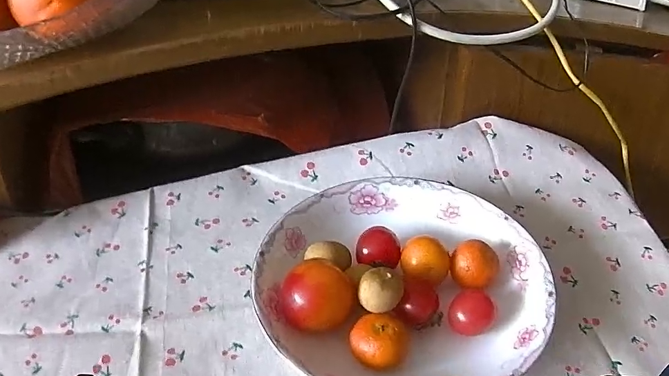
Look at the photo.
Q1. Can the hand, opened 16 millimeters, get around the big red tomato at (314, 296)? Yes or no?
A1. no

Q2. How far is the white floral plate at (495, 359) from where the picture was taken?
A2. about 271 millimeters

